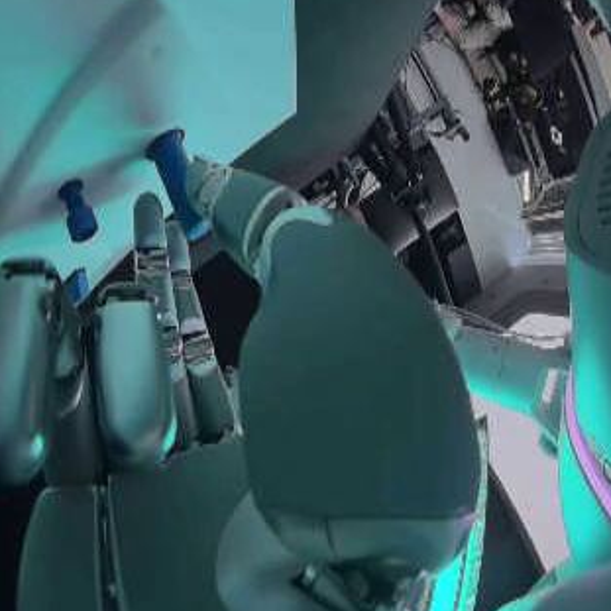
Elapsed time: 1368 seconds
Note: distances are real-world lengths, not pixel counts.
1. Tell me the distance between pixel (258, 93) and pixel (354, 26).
~7.7 cm
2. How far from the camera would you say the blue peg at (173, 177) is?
10.3 cm.
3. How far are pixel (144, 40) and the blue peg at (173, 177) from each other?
~5.3 cm
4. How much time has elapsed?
1368 seconds.
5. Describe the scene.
A robotic hand with jointed fingers reaches toward a pale surface with blue pegs sticking out of it. The near part of the picture has a strong teal tint, while a cluttered area with dark equipment shows in the background at the upper right.
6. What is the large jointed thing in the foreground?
It is a robotic hand with segmented fingers and a thumb.
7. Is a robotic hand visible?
Yes, a robotic hand fills much of the view.
